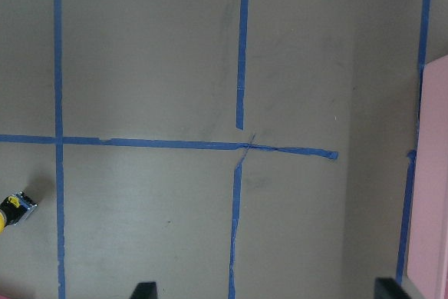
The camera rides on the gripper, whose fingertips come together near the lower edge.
How far is it, along the gripper's heading, from the fingertips to the pink bin at column 444, row 258? Round it. Reply in plain English.
Something like 23 centimetres.
Left or right: where is the pink bin at column 444, row 258 relative to the jaws? Reply in plain English.
The answer is right.
